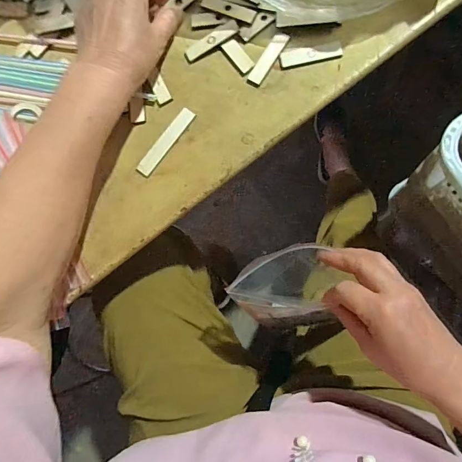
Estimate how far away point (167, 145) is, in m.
0.370
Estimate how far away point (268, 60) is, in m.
0.370
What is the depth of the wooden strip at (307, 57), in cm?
36.7
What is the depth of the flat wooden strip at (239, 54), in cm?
37.4
